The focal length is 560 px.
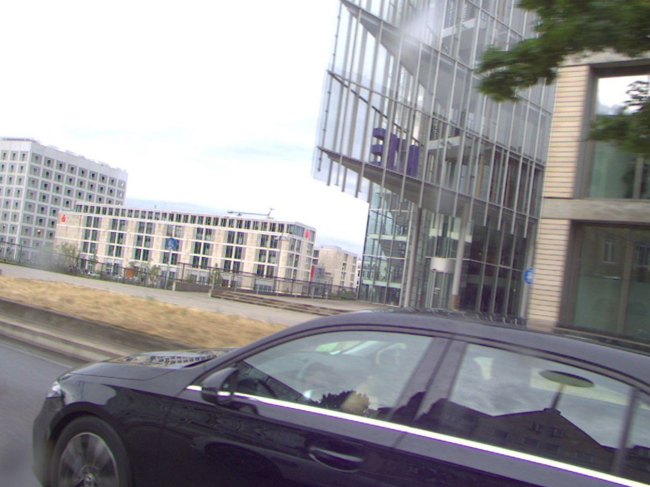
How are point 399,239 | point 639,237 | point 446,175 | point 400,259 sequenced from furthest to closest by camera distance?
point 400,259
point 399,239
point 446,175
point 639,237

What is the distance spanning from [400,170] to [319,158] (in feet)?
21.3

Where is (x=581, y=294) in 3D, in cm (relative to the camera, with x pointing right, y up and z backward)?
(630, -120, -1347)

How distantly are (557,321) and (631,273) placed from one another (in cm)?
194

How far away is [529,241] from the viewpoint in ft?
129

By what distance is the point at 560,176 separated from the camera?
13.6m

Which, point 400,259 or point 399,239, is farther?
point 400,259

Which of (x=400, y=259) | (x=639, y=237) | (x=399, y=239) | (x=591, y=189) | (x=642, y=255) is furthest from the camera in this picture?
(x=400, y=259)

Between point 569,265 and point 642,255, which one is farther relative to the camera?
point 642,255

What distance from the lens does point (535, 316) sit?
13.4 m

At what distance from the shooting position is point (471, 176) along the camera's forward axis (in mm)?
34833

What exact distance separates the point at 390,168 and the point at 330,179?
4601mm

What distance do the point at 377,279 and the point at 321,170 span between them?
62.4 ft

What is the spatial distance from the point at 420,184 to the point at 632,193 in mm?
17629

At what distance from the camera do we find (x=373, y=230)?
45708 millimetres

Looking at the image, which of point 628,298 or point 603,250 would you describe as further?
point 603,250

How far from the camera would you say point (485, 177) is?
36.0 metres

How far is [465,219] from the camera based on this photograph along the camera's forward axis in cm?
3483

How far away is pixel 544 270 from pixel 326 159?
1638cm

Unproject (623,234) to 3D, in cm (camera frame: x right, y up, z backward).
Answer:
(784, 23, -1446)

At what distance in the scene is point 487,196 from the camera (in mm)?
35654

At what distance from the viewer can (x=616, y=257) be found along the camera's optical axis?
14.6 meters

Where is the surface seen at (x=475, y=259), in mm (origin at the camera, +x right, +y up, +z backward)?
(9924, -986, -36400)
